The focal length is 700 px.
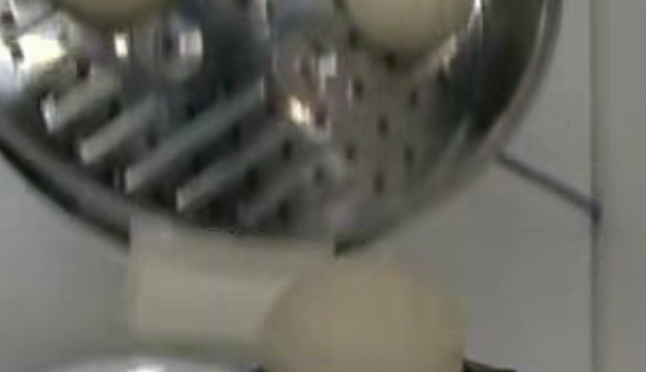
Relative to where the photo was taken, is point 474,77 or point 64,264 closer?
point 474,77

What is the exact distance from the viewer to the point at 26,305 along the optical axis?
0.454 m

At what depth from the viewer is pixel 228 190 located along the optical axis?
356 millimetres

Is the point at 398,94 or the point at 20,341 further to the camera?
the point at 20,341

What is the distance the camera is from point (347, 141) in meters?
0.378

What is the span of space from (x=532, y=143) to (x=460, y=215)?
9.3cm

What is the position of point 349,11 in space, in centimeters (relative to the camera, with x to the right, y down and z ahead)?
(1.4, -9.2, 37.9)

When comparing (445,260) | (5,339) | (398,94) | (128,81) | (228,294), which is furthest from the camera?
(445,260)

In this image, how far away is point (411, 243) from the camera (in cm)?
52.5

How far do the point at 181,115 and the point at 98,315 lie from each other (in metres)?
0.177

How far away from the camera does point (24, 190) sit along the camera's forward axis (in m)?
0.472

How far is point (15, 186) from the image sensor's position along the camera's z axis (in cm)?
47.1

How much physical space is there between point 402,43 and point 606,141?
0.285m

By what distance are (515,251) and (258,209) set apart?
26.3 cm

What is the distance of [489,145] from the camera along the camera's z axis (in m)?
0.314

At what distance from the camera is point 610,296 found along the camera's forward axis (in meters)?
0.542

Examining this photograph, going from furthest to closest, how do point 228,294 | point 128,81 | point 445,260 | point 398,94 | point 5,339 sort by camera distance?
point 445,260, point 5,339, point 398,94, point 128,81, point 228,294

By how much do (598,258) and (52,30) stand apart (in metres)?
0.432

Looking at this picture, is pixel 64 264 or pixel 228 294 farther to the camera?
pixel 64 264

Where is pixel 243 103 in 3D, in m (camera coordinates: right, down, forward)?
(-0.041, -0.043, 0.368)

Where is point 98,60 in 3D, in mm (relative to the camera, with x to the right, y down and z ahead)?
(-111, -62, 353)

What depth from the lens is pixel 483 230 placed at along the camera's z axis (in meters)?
0.541

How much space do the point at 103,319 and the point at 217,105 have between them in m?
0.187
